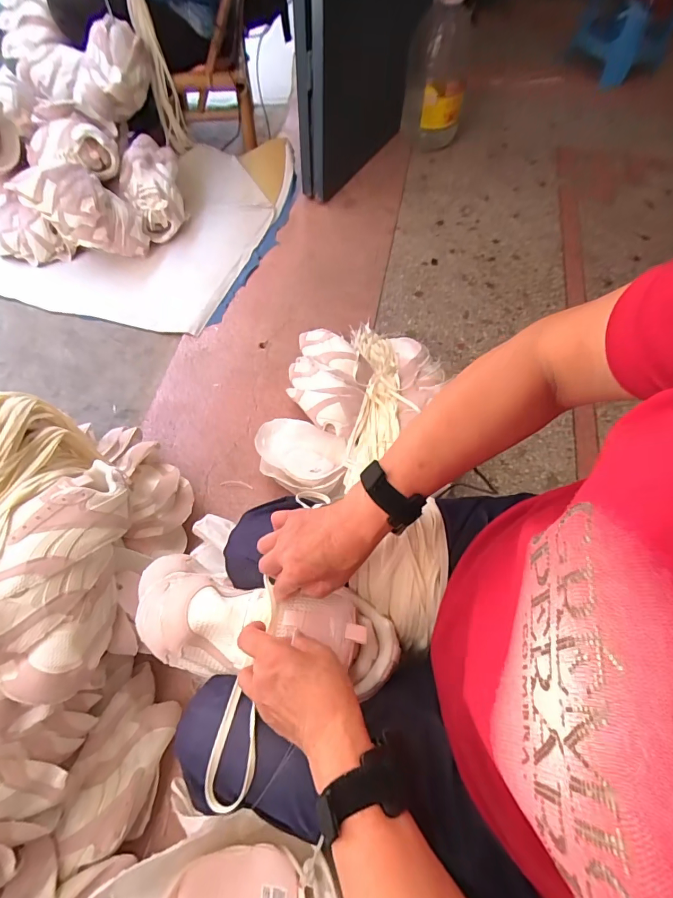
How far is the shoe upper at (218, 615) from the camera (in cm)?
45.5
